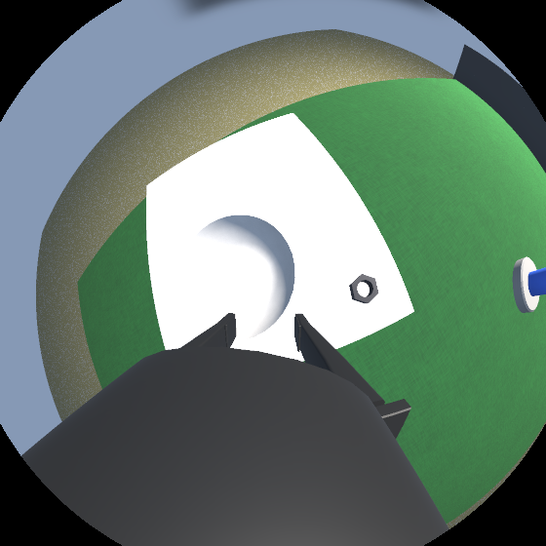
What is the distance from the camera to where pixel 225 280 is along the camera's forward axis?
21.3cm

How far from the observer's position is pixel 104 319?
258 mm

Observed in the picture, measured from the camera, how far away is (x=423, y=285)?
0.173m

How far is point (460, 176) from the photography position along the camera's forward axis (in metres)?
0.179

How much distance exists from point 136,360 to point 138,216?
0.799 feet

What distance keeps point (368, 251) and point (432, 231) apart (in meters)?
0.100

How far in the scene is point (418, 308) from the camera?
16.9 cm

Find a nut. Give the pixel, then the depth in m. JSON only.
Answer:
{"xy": [370, 286], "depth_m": 0.177}

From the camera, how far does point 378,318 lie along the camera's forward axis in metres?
0.176

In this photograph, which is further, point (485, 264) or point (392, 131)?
point (392, 131)

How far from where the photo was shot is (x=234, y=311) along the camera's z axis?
20.4 centimetres

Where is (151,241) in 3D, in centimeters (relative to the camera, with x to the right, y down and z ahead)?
(-18.8, -4.9, 25.7)

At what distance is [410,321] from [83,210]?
2976 millimetres

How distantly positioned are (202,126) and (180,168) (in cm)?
147.2

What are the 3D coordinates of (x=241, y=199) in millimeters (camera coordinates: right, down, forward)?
(-41, -95, 235)

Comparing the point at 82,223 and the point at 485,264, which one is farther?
the point at 82,223

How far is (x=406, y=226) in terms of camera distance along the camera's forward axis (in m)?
0.189
